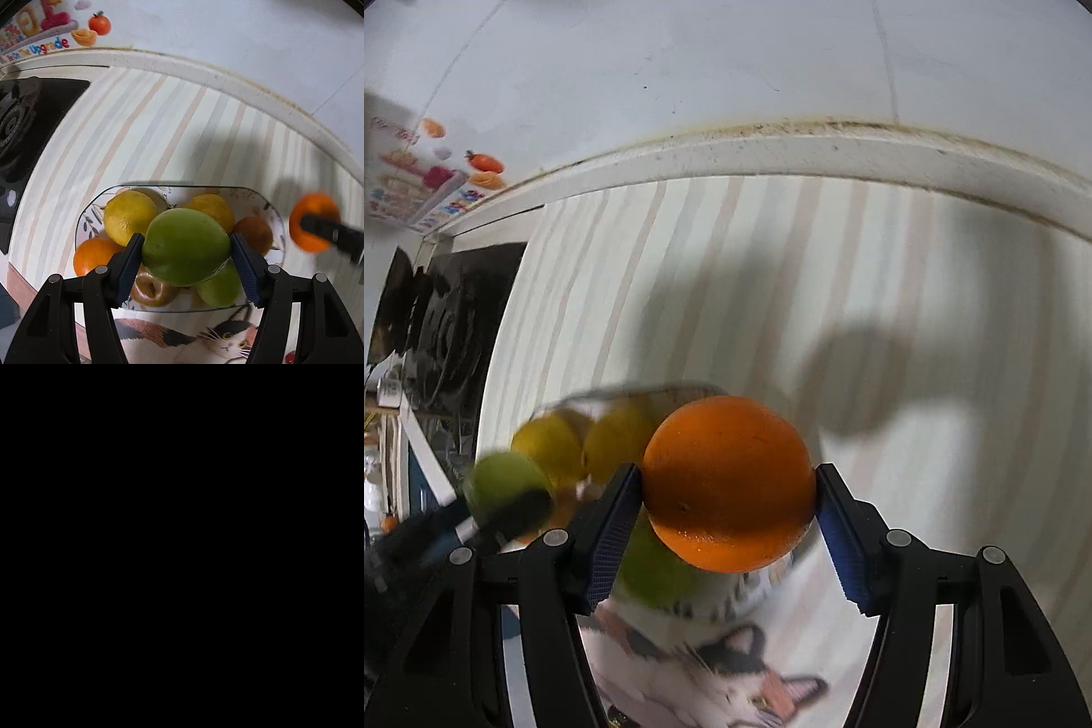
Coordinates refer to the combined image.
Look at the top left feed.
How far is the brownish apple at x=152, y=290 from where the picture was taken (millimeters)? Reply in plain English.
From the lens, the brownish apple at x=152, y=290 is about 142 millimeters away.
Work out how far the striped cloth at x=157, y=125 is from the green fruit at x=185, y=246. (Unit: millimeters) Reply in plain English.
The green fruit at x=185, y=246 lies at a distance from the striped cloth at x=157, y=125 of about 213 millimeters.
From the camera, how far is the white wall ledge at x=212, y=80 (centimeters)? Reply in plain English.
The distance from the camera to the white wall ledge at x=212, y=80 is 27.1 centimeters.
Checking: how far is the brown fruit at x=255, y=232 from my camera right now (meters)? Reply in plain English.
From the lens, the brown fruit at x=255, y=232 is about 0.172 meters away.
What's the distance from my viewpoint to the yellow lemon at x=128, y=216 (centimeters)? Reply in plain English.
In camera coordinates, the yellow lemon at x=128, y=216 has a depth of 15.8 centimeters.
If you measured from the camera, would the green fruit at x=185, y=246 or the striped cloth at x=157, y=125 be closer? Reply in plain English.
Of the green fruit at x=185, y=246 and the striped cloth at x=157, y=125, the camera is closer to the green fruit.
